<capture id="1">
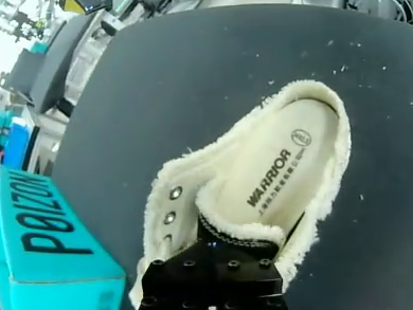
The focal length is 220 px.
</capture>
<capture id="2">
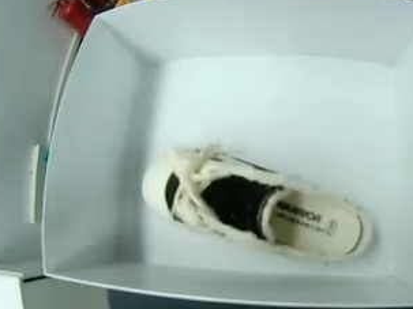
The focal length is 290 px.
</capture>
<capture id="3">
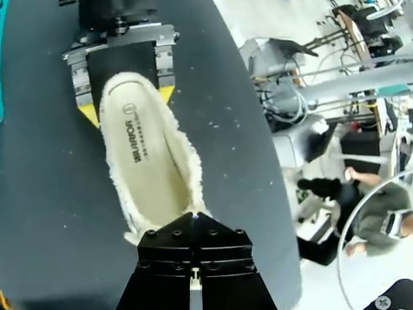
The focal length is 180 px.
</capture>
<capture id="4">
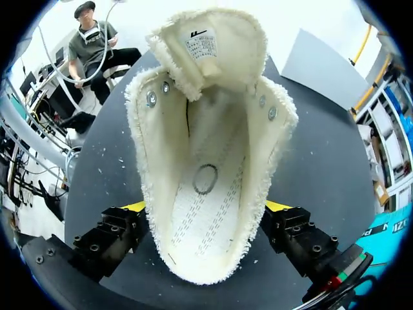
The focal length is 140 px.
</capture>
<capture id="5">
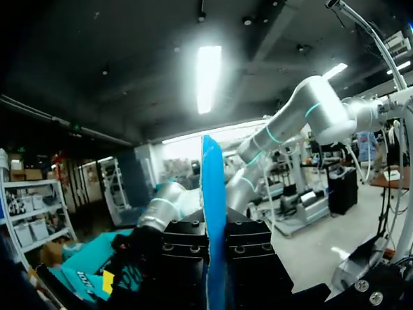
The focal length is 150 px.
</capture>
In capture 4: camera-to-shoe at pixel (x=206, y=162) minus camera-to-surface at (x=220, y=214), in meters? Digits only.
0.024
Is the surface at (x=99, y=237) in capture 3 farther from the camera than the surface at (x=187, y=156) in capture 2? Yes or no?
no
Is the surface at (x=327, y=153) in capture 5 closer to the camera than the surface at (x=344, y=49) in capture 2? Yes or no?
no
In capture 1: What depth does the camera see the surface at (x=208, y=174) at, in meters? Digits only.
0.132
